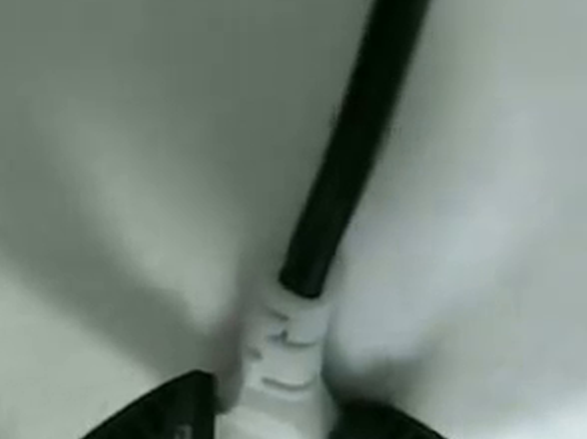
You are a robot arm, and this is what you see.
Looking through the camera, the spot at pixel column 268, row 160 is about 4 in away.
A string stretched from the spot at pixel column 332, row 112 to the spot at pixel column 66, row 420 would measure 3 in.
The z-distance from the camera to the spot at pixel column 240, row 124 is 4 in.
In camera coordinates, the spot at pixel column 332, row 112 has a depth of 4 in.
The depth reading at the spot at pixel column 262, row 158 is 4 in.
